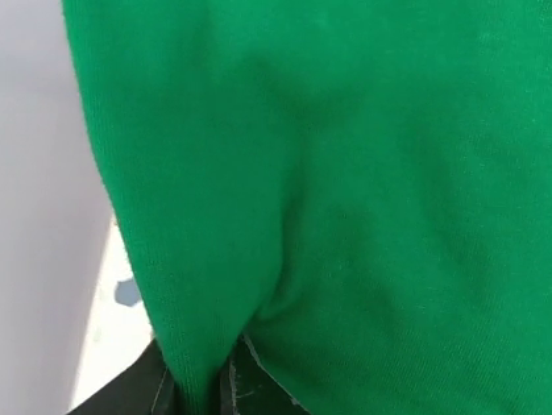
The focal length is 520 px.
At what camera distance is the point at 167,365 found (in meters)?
0.106

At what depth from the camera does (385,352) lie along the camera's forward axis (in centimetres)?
15.4

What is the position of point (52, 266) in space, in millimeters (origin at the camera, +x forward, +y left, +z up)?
(213, 97, -25)

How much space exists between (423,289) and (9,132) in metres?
0.160

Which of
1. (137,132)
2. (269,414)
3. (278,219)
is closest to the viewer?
(269,414)

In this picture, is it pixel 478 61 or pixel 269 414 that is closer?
pixel 269 414

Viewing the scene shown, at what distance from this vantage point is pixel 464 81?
0.157m

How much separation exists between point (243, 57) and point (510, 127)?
81 mm

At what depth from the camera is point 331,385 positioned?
0.152 metres

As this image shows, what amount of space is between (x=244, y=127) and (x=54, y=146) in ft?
0.314

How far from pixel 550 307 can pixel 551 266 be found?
0.038 ft

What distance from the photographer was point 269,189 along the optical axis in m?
0.159

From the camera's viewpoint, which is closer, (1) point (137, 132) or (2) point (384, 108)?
(1) point (137, 132)

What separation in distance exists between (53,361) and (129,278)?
5.7cm

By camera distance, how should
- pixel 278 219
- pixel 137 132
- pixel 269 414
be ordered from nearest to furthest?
pixel 269 414
pixel 137 132
pixel 278 219

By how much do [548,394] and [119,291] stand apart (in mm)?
158

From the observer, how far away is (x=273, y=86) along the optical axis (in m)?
0.162

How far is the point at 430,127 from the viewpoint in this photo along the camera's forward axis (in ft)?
0.519

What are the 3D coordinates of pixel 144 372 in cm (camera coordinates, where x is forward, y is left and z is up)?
(9.8, 2.6, -3.2)

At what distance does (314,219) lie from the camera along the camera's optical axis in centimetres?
16.0

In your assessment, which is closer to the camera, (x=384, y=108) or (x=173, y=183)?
(x=173, y=183)

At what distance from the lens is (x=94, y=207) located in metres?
0.216

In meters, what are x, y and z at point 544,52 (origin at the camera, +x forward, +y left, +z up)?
(0.155, -0.076, 0.044)
